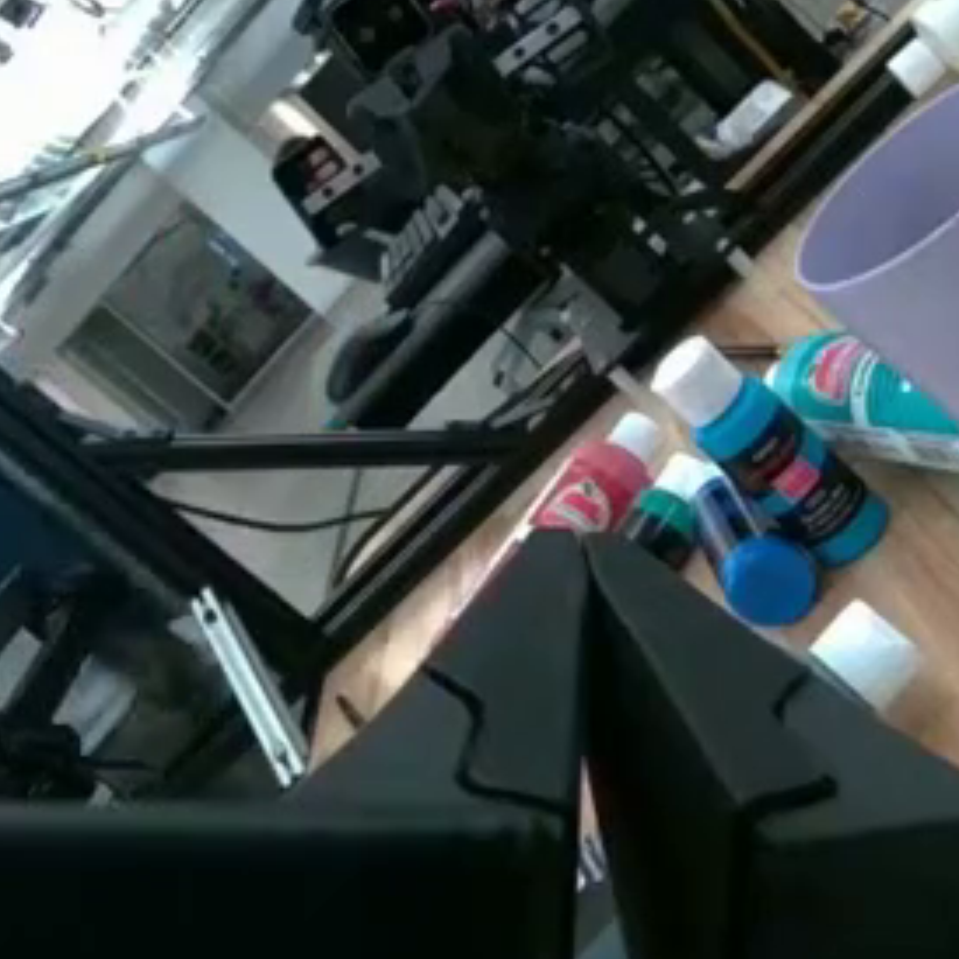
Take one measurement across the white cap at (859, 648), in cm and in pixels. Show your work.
True span: about 2.7 cm
Edge pixels: (830, 623), (904, 686)
Apparent span = sqrt((904 - 830)^2 + (686 - 623)^2) = 97 px
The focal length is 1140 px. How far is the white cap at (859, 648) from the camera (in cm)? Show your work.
Distance from the camera = focal length * true span / apparent span = 1140 * 2.7 / 97 = 31.7 cm
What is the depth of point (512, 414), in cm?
82.1
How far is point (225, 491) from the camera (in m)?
0.903
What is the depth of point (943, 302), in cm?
26.0
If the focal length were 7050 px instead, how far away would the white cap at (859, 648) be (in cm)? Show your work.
Distance from the camera = focal length * true span / apparent span = 7050 * 2.7 / 97 = 196.2 cm
